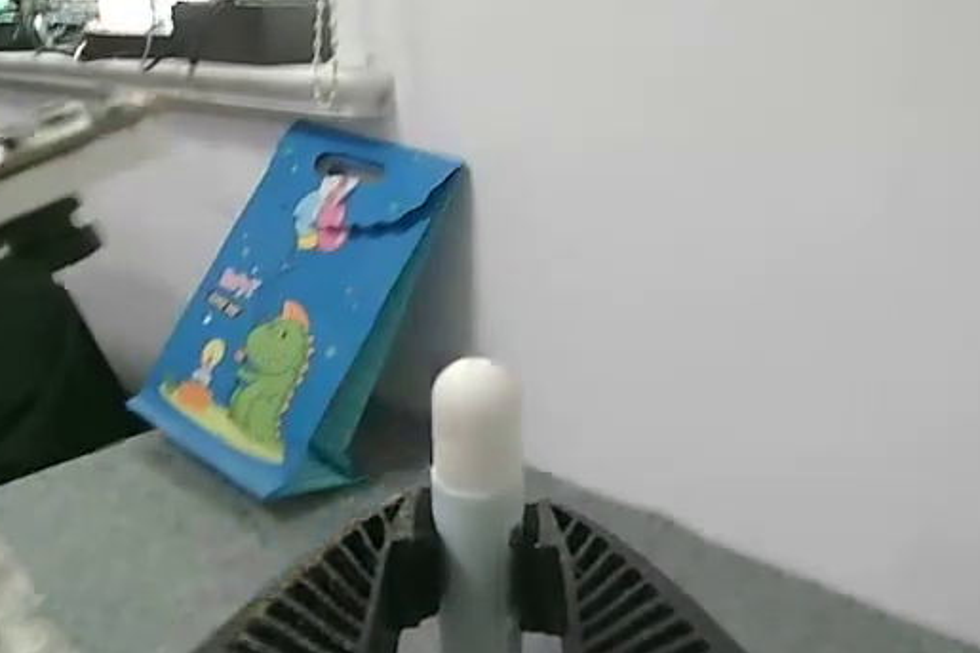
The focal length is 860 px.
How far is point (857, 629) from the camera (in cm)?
46.6
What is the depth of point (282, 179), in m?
0.652
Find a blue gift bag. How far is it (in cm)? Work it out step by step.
Location: (269, 364)
Edge pixels: (230, 477), (346, 134)
Size in the image = sqrt((346 - 230)**2 + (477 - 134)**2) = 362 px
Real size ~ 25.7 cm
Distance = focal length * real size / size in the image = 860 * 25.7 / 362 = 61.1 cm
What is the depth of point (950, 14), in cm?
37.8
